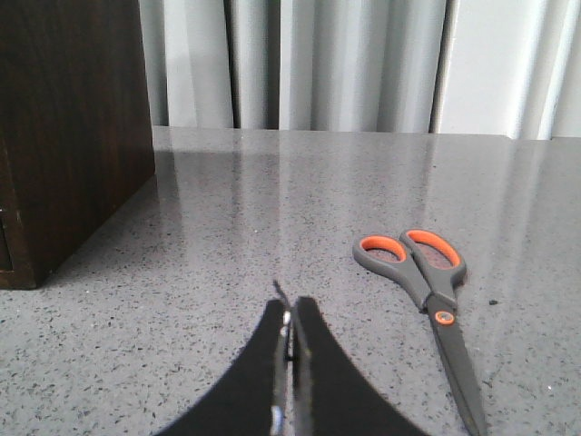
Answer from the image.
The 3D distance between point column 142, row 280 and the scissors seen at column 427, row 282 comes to 195 millimeters.
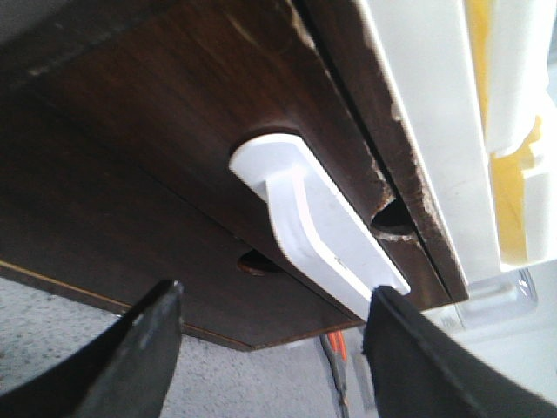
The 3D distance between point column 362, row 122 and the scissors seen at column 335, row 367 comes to 560 millimeters.
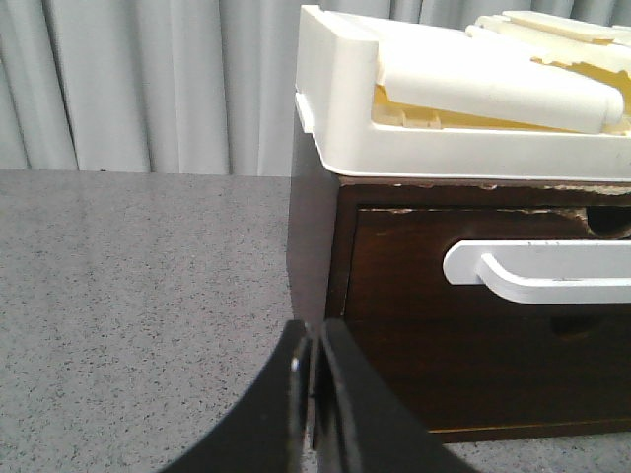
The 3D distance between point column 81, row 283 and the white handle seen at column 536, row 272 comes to 435 millimeters.
